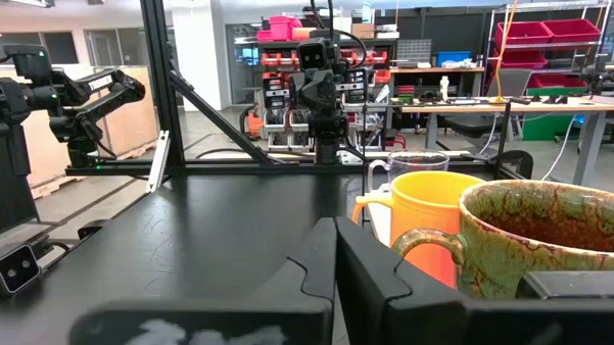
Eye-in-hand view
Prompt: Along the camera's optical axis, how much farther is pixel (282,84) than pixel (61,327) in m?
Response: Looks like 2.16 m.

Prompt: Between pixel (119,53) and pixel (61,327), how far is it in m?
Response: 5.37 m or so.

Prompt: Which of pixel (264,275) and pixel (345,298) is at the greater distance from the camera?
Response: The farther one is pixel (264,275).

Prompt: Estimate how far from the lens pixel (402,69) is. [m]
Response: Estimated at 3.59 m.

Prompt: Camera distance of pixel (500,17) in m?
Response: Estimated at 3.85 m.

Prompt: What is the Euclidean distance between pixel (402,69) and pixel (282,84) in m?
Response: approx 1.71 m

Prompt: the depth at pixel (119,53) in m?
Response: That's 4.70 m.

